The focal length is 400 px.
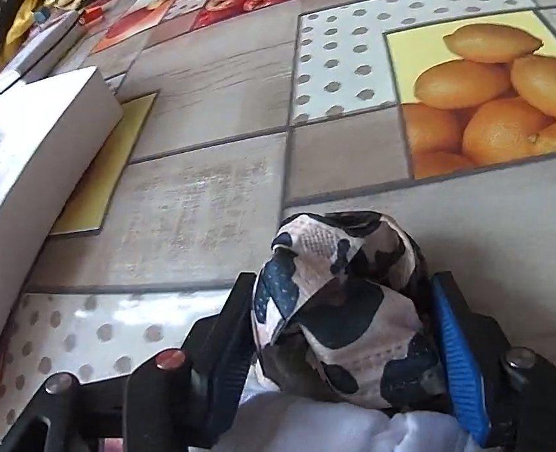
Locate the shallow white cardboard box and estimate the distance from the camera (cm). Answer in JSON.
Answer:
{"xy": [45, 155], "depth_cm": 20.8}

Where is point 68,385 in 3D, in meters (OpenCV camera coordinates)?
(-0.047, 0.036, 0.075)

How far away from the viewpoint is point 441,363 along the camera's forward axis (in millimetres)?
91

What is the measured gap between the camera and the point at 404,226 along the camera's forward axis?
142mm

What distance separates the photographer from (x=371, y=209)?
0.498 feet

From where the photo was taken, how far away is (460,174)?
14.4 cm

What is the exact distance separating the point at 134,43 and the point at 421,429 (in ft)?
1.339

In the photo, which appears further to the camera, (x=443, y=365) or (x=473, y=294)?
(x=473, y=294)

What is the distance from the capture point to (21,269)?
200 millimetres

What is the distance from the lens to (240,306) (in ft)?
0.332

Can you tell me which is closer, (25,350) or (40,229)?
(25,350)

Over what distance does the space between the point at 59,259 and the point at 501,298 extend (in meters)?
0.216

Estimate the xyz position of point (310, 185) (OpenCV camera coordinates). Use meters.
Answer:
(0.014, -0.017, 0.171)

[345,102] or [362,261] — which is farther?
[345,102]

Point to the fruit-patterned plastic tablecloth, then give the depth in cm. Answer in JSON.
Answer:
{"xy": [480, 103], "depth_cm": 15.9}

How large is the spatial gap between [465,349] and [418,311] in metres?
0.028

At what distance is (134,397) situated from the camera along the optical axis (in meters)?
0.070

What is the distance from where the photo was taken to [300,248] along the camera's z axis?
10.1cm

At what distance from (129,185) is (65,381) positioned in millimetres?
156
